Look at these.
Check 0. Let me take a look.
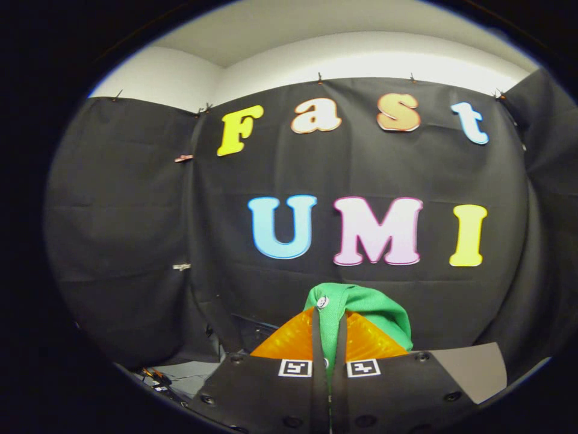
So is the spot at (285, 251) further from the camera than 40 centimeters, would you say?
Yes
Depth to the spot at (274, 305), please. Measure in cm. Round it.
Somewhere near 89 centimeters.
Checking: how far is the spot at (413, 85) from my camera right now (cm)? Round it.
The camera is 63 centimeters from the spot at (413, 85).
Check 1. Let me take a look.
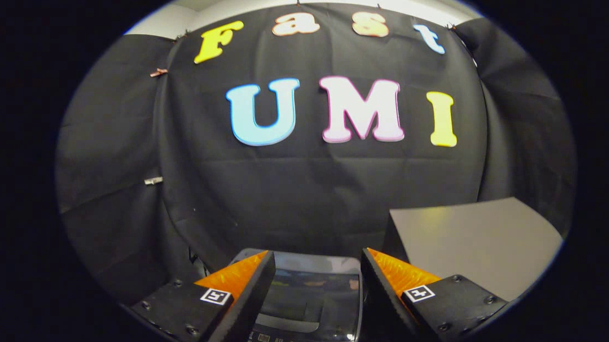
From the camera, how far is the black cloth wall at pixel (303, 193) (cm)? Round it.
Roughly 75 centimeters from the viewpoint.
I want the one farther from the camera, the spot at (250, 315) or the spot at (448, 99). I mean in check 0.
The spot at (250, 315) is deeper.
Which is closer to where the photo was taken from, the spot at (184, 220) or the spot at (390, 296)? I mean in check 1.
Looks like the spot at (390, 296).
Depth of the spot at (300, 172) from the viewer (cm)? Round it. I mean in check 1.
That's 74 centimeters.
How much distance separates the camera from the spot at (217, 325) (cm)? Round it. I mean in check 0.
105 centimeters.
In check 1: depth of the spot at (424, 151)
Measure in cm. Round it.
Roughly 66 centimeters from the viewpoint.
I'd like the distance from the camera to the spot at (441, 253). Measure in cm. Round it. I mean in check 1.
Looks like 17 centimeters.
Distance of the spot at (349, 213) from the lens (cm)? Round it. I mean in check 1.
The spot at (349, 213) sits about 75 centimeters away.
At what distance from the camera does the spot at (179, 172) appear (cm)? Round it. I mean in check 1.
Its depth is about 80 centimeters.
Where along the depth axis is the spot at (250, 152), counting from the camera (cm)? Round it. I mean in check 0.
Somewhere near 96 centimeters.
